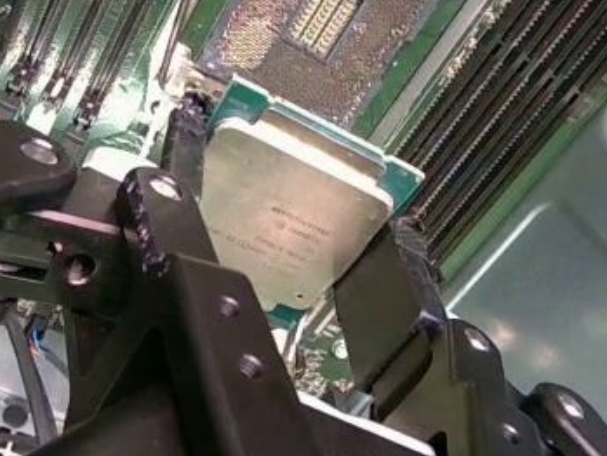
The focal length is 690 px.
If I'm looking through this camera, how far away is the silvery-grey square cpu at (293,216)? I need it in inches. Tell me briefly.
The silvery-grey square cpu at (293,216) is at a depth of 5.8 in.
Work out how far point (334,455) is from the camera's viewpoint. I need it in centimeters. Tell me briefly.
Point (334,455) appears at a camera distance of 8.4 cm.
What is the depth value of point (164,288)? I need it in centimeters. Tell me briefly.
Seen from the camera, point (164,288) lies at a depth of 8.7 cm.
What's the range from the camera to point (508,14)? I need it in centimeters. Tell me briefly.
The z-distance from the camera to point (508,14) is 20.0 cm.
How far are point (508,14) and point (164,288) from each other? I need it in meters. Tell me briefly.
Straight-line distance, point (508,14) to point (164,288): 0.152 m.
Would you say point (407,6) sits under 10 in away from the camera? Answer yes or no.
yes
